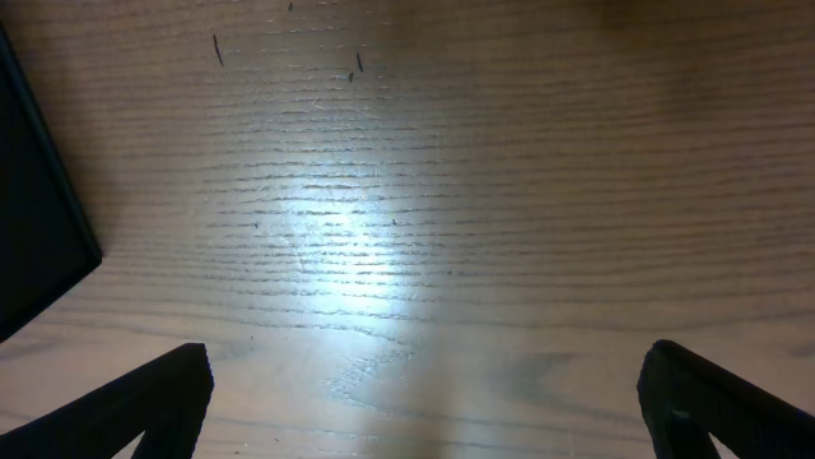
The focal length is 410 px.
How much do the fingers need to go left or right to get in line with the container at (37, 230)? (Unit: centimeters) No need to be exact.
left 15 cm
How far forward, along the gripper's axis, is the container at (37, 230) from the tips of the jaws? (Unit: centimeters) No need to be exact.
around 7 cm
